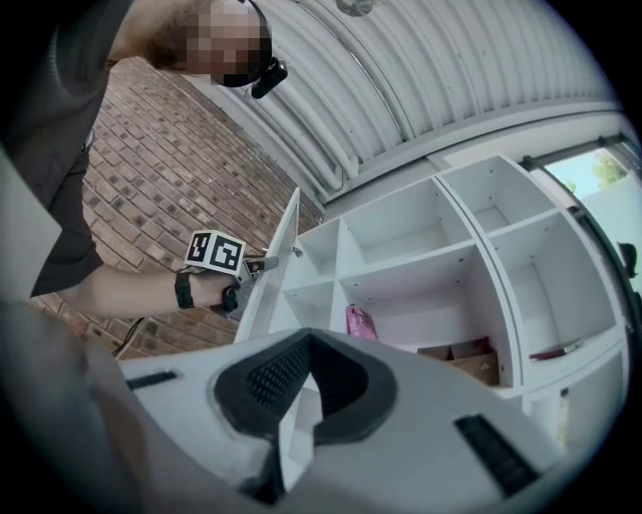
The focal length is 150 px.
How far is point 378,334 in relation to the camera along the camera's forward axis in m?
0.494

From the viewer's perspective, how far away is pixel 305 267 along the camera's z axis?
2.614ft

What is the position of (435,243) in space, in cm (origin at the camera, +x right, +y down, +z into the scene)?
(50.3, -5.6, 53.9)

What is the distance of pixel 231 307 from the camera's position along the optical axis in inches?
10.68

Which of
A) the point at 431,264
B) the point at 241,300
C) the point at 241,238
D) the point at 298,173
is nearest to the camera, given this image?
the point at 241,300

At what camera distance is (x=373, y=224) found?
0.653m

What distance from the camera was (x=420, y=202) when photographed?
51.8 cm

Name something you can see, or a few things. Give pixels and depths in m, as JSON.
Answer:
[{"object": "shelves", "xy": [401, 262], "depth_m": 0.362}]

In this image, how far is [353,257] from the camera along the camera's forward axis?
0.620 metres

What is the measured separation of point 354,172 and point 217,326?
1.236 metres

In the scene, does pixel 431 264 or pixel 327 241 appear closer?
pixel 431 264

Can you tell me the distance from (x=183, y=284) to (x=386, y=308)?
606 millimetres

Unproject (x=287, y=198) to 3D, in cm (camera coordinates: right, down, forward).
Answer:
(-20.6, -42.5, 105.0)

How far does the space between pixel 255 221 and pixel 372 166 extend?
1.083 meters

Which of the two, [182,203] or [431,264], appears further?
[182,203]

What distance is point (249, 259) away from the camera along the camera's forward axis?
299 mm

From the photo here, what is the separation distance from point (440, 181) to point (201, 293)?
2.364 ft

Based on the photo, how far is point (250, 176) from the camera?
0.824 metres
